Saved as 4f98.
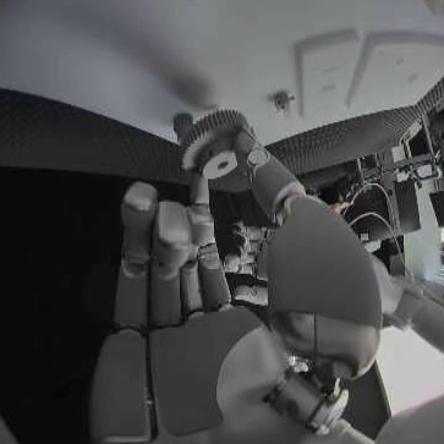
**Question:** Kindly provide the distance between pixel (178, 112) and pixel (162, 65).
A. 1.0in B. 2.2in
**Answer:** B

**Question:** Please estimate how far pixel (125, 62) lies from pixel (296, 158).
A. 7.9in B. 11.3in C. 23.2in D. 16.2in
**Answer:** D

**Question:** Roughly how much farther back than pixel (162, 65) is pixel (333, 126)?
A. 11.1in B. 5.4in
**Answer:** B

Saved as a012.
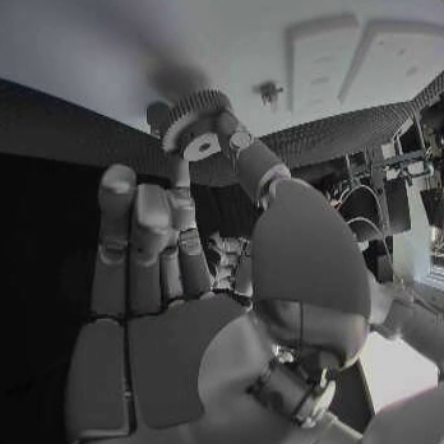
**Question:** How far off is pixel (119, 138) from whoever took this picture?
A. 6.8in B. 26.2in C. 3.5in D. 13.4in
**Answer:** A

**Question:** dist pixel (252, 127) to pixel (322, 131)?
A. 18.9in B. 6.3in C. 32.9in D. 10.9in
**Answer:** B

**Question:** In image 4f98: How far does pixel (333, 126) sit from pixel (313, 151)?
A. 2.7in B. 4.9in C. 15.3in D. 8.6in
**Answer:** B

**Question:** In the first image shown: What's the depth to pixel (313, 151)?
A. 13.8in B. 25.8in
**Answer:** A

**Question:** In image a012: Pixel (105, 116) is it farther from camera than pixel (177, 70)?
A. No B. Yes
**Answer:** B

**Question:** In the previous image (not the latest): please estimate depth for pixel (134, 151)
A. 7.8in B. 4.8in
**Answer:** A

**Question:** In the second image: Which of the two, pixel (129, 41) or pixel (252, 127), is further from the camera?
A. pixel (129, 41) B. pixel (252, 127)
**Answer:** B

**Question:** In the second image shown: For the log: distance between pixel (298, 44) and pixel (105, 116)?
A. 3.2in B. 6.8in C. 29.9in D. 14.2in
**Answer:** B

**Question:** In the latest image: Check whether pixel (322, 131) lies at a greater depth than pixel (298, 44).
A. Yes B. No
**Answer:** A

